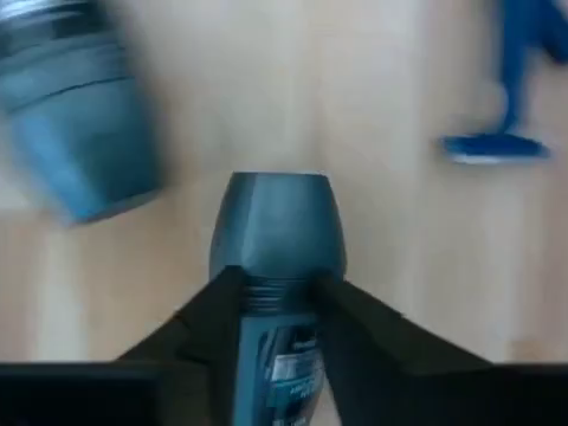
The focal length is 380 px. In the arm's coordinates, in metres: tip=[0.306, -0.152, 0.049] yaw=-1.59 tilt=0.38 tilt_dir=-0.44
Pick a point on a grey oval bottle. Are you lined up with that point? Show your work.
Grey oval bottle: pixel (276, 237)
Where the gripper would land: (277, 283)
Offset right in the picture ≈ -0.001 m
Offset up in the picture ≈ 0.014 m
Picture right, in the arm's axes = (cos(yaw), sin(yaw)) = (cos(-1.59), sin(-1.59)) = (-0.019, -1.000)
Picture up, in the arm's axes = (-sin(yaw), cos(yaw)) = (1.000, -0.019)
Move = offset right × picture right + offset up × picture up = -0.001 × (-0.019, -1.000) + 0.014 × (1.000, -0.019) = (0.014, 0.001) m
Goal = tip + move = (0.306, -0.152) + (0.014, 0.001) = (0.320, -0.151) m
Distance to move = √(0.014² + 0.001²) = 0.014 m
Lined up (within 0.02 m)? 0.014 < 0.02, so yes
